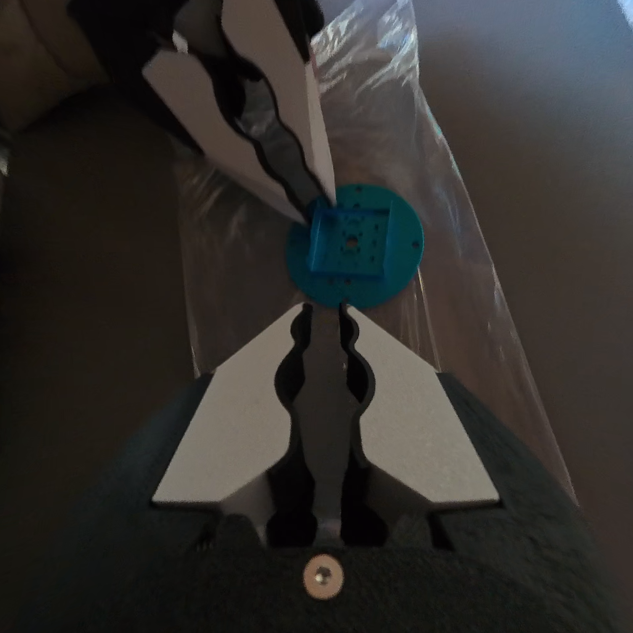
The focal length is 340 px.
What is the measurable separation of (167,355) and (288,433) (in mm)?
155

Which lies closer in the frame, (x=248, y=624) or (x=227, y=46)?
(x=248, y=624)

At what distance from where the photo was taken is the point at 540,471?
0.211ft

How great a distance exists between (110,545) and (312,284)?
0.515 feet

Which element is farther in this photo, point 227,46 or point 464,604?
point 227,46

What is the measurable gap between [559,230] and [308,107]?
14.4 cm

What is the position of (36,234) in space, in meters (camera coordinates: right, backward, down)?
(-0.201, -0.259, -0.057)

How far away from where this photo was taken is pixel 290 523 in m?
0.161

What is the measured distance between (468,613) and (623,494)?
154 millimetres

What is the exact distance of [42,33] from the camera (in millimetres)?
248

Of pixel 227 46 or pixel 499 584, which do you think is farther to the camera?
pixel 227 46

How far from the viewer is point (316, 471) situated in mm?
167

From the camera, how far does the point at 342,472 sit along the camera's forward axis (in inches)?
6.48

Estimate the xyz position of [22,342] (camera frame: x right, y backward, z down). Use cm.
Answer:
(-19.5, -23.2, 1.9)

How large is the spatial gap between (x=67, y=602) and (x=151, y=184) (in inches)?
10.01

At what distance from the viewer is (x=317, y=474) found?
16.7cm

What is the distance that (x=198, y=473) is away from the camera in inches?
2.65

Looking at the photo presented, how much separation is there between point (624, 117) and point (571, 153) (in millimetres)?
35

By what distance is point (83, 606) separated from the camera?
0.156 feet

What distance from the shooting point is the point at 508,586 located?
44mm

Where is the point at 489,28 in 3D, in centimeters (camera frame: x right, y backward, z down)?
(11.1, -22.9, -18.2)
